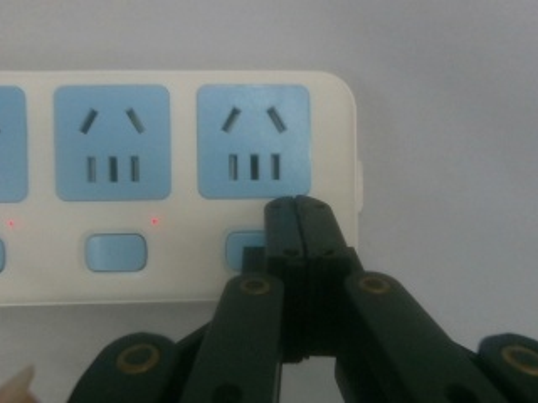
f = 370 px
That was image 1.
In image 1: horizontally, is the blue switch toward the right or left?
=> left
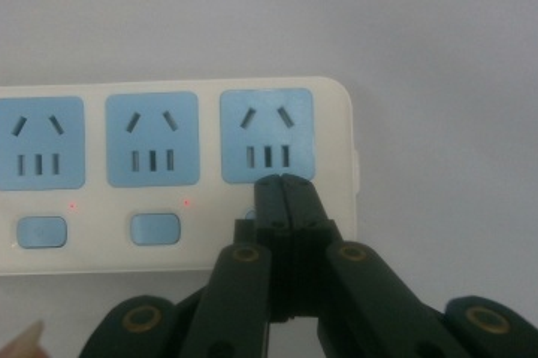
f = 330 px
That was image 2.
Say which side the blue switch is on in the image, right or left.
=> left
